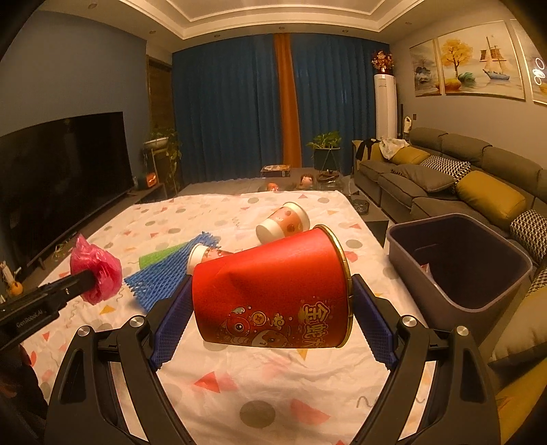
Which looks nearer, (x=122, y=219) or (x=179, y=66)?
(x=122, y=219)

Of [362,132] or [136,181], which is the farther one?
[362,132]

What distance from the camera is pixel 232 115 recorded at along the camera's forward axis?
114.80 inches

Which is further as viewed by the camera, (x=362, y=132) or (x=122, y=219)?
(x=362, y=132)

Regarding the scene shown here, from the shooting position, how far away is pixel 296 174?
1.807 m

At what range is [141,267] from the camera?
0.290 metres

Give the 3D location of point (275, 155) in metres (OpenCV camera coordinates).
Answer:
(0.048, -1.062, 3.166)

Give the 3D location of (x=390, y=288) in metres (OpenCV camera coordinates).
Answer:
(0.172, 0.093, 0.262)

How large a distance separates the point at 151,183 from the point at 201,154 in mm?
1424

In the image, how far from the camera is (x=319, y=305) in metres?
0.099

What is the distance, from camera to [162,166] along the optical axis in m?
2.154

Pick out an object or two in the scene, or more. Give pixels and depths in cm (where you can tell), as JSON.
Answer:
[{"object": "large red paper cup", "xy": [274, 291], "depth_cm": 10.2}, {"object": "grey sofa", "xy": [401, 189], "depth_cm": 145.9}, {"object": "TV", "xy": [62, 178]}, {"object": "grey bin", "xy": [458, 260]}, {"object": "blue foam net", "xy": [164, 274]}]

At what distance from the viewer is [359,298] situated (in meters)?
0.093

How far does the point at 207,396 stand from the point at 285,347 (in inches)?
5.09

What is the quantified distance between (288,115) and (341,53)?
1429 millimetres

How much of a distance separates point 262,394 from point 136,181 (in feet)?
7.704

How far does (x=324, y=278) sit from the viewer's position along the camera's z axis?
0.103m

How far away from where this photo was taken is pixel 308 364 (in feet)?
0.593
